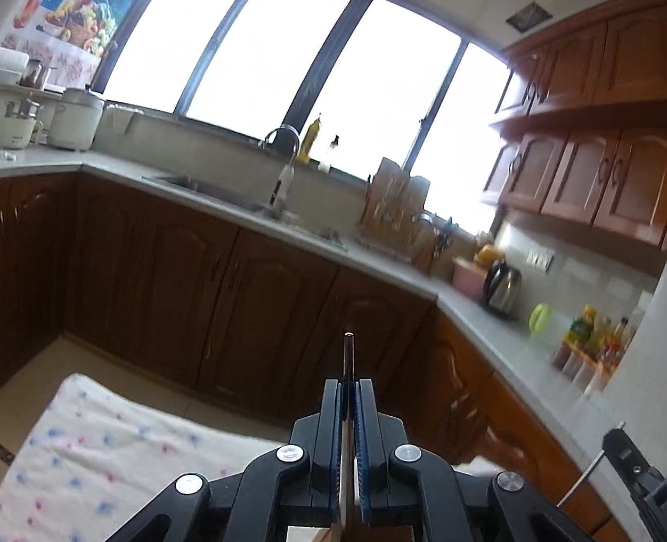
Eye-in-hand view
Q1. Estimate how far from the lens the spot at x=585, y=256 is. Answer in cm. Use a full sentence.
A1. In camera coordinates, the spot at x=585, y=256 has a depth of 107.0 centimeters.

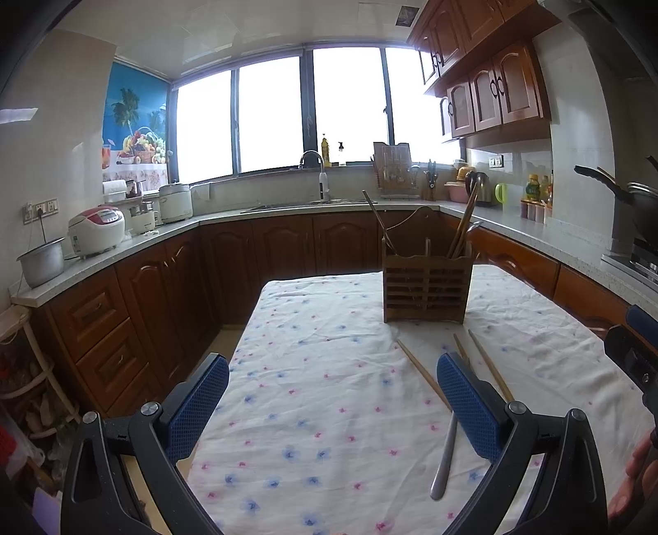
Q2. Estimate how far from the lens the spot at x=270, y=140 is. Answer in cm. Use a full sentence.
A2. In camera coordinates, the spot at x=270, y=140 has a depth of 182.6 centimeters.

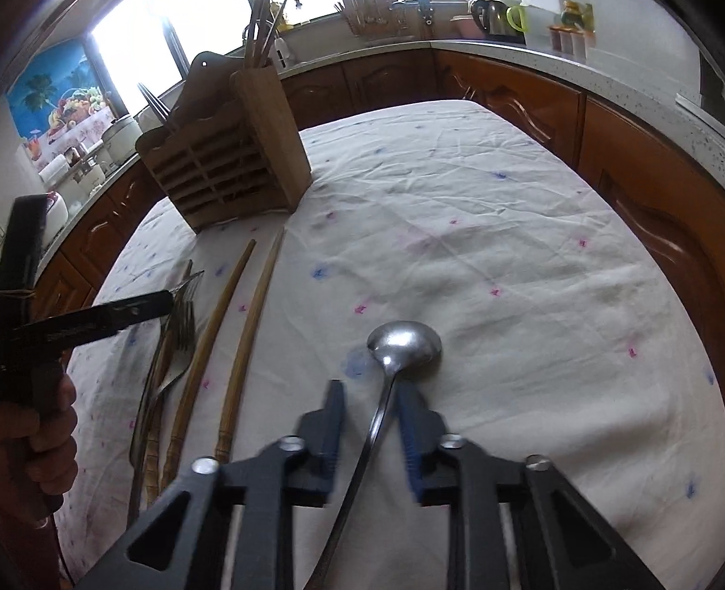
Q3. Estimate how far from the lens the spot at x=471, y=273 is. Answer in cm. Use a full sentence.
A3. In camera coordinates, the spot at x=471, y=273 has a depth of 15.5 centimeters.

